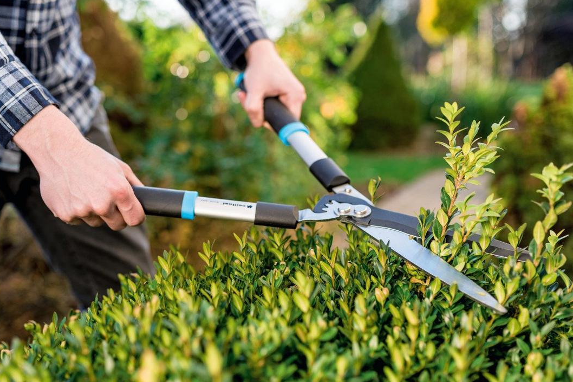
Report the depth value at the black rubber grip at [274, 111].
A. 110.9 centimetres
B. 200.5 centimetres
A.
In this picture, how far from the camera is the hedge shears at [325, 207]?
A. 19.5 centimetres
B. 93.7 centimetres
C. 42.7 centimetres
B.
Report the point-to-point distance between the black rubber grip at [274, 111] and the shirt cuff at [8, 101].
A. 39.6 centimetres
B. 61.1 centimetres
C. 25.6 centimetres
A.
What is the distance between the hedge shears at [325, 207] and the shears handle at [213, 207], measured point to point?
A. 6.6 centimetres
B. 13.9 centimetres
B.
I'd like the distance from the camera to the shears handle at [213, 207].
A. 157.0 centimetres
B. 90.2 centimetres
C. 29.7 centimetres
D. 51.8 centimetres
B.
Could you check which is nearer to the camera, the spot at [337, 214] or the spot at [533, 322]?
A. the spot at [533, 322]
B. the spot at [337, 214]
A.
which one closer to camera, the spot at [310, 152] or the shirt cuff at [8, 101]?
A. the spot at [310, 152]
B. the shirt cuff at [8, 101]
B.
